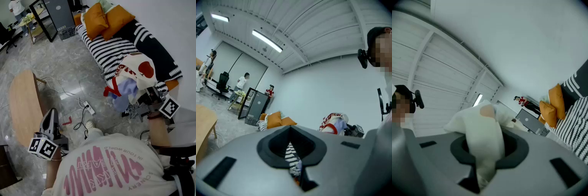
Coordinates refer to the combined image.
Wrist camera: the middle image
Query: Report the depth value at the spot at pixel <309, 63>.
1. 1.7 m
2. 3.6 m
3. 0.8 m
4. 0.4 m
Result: 1
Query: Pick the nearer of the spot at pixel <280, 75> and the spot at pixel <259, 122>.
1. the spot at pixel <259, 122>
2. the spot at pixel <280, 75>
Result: 1
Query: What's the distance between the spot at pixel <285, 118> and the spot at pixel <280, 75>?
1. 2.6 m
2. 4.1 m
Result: 1
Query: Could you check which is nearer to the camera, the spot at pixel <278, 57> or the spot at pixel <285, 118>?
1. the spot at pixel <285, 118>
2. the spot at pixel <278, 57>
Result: 1
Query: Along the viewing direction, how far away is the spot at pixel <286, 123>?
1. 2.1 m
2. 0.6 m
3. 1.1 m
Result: 3
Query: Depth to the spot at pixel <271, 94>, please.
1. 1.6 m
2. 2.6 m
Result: 2
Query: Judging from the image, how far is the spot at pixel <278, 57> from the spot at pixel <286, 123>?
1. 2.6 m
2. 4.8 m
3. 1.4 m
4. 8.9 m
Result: 1
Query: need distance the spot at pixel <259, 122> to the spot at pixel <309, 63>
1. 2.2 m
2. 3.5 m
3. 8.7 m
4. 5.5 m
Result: 1
